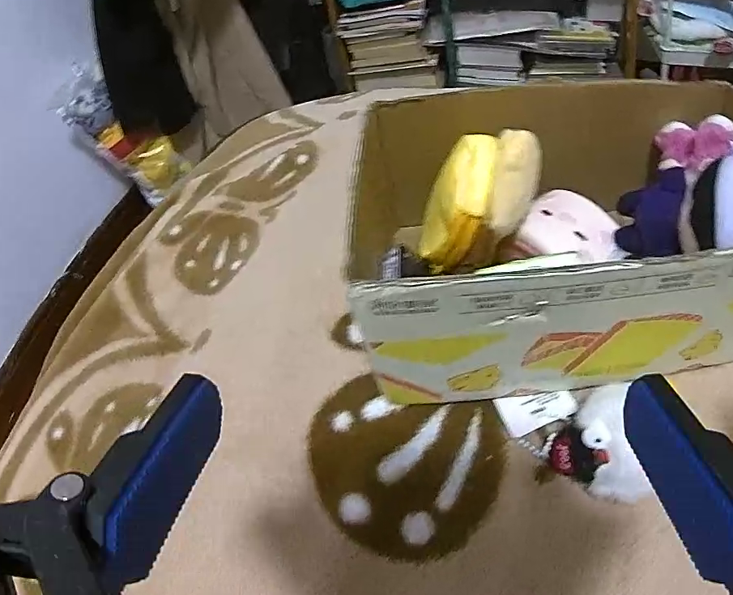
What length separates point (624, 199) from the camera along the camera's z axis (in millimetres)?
256

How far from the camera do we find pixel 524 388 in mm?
256

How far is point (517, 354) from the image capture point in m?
0.229

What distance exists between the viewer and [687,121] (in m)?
0.262

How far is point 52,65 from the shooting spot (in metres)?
0.895

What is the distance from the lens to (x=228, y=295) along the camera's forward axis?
0.382 metres

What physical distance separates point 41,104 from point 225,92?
0.454 meters

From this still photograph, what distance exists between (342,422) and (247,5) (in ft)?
3.417

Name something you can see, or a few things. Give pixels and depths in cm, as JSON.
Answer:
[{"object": "paper slip", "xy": [534, 409], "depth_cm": 25.8}, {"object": "pink-faced plush", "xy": [563, 227], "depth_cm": 26.3}, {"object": "white fluffy plush", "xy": [609, 444], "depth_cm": 20.3}, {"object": "cardboard box", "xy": [591, 332], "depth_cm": 21.3}, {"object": "yellow plush", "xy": [470, 196], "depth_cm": 24.4}]

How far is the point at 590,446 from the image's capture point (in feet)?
0.688

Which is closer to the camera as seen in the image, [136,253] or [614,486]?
[614,486]

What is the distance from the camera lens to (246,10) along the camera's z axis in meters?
0.986

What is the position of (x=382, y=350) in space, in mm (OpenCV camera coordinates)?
(7, 24, 231)

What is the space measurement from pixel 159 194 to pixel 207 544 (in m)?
1.064

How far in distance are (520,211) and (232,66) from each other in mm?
986

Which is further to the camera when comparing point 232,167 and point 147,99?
point 147,99

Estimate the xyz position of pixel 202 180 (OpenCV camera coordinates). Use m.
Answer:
(-0.181, -0.122, 0.515)

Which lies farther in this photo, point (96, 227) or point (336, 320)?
point (96, 227)
